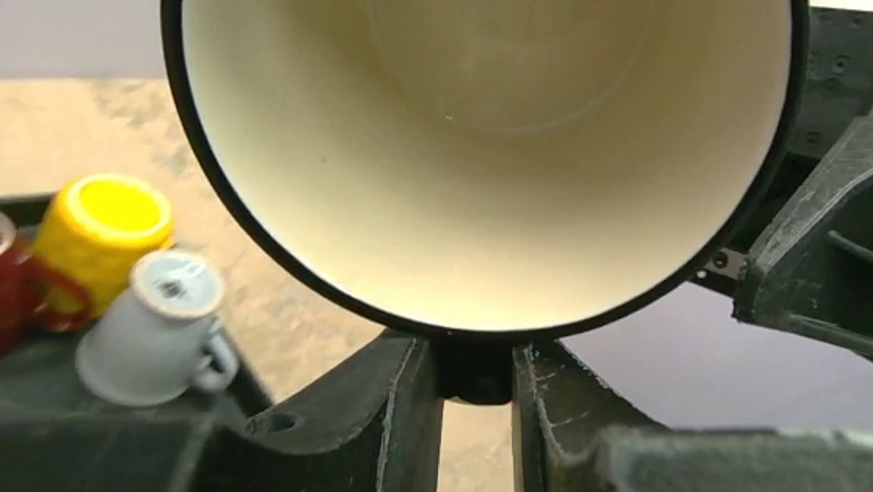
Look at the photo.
1. Do you know how wide the white mug at (x=159, y=343) is?
About 10 centimeters.
2. Compute the depth of the white mug at (x=159, y=343) in camera coordinates.
Depth: 44 centimeters.
3. Give me the depth of the red mug at (x=25, y=277).
Its depth is about 42 centimeters.
